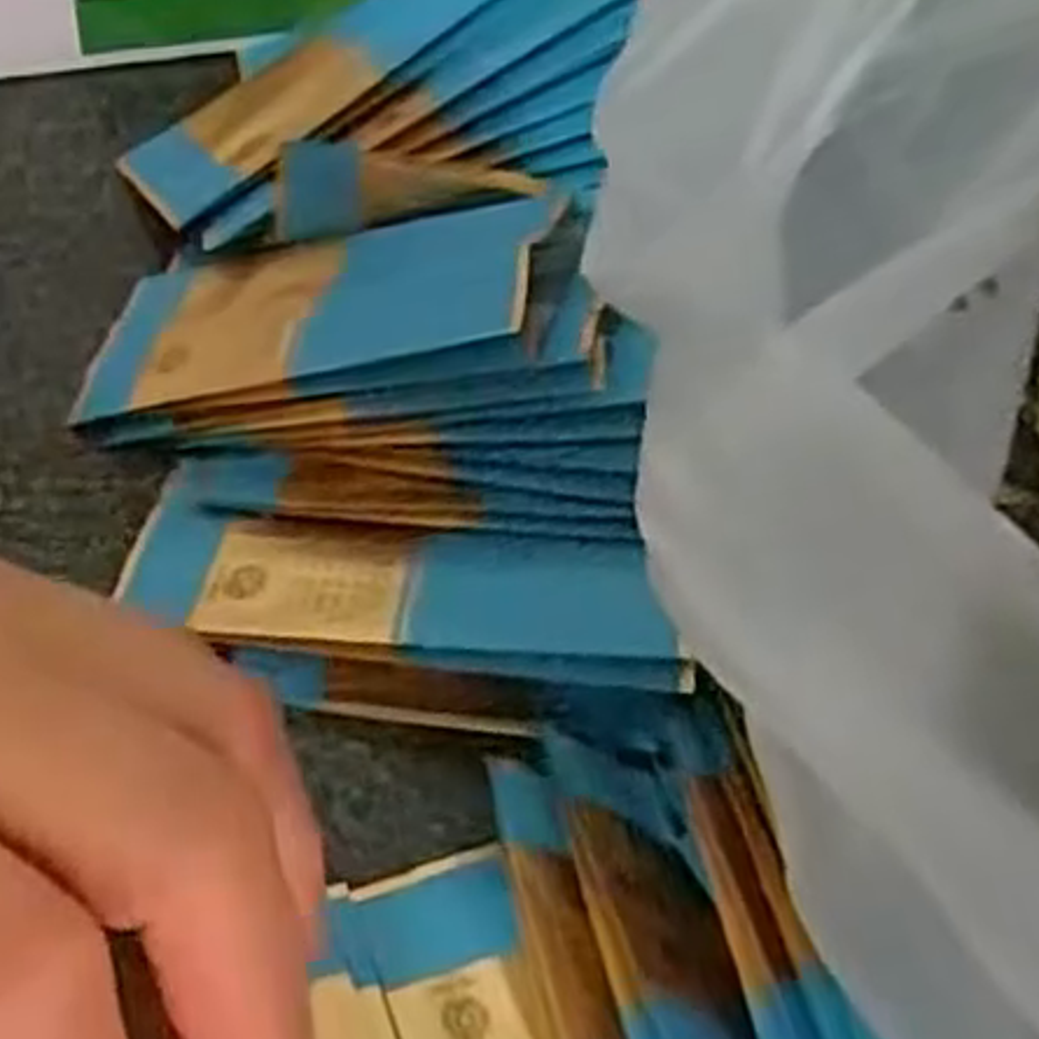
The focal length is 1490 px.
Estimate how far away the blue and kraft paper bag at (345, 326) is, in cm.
35.3
